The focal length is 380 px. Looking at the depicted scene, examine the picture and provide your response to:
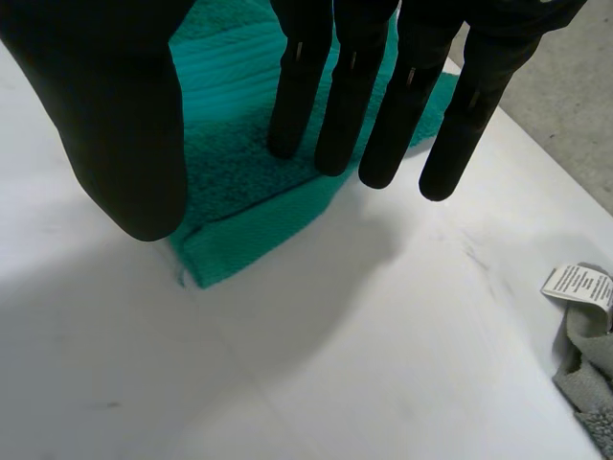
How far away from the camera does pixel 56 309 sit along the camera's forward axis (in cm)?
9.5

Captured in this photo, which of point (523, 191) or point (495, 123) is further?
point (495, 123)

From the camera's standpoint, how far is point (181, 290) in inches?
4.50

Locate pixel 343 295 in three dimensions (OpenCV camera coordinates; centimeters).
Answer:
(1.6, 2.7, 14.7)

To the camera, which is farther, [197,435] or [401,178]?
[401,178]

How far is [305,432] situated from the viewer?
0.11 m

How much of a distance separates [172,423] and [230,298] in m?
0.04

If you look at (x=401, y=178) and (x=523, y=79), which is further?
(x=523, y=79)

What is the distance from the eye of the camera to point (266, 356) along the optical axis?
0.381 ft

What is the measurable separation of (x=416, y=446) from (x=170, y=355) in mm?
86

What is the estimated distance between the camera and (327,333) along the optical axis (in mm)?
133

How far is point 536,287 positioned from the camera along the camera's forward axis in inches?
9.19

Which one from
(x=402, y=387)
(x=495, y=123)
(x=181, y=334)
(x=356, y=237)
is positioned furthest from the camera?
(x=495, y=123)

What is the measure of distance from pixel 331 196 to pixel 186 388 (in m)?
0.11

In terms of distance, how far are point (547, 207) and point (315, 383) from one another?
0.33 meters

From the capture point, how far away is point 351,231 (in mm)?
172

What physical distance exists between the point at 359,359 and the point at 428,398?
32 mm

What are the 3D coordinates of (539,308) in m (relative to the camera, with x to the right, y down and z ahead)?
(0.139, 0.048, 0.219)

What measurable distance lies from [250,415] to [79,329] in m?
0.05

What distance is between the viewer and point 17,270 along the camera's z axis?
0.10m

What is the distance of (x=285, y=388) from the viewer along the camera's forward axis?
0.371ft

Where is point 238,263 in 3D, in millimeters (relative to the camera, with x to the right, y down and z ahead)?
(-22, 12, 130)

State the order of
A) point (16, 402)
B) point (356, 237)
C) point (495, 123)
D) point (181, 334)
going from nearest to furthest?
point (16, 402)
point (181, 334)
point (356, 237)
point (495, 123)
